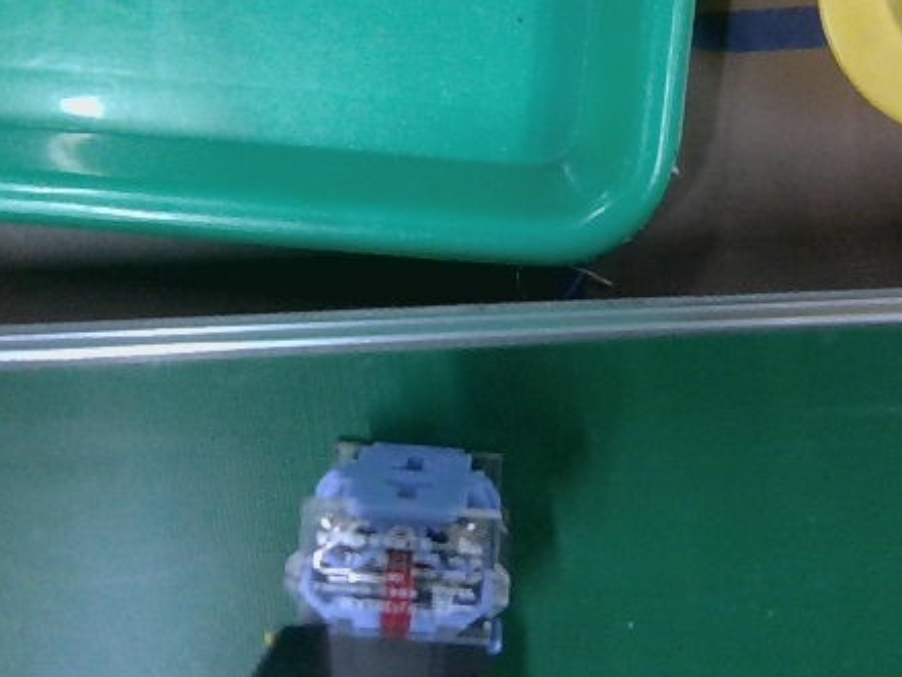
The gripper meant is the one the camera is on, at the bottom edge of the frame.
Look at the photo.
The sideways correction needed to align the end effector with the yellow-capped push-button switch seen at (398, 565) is 37 mm to the left.
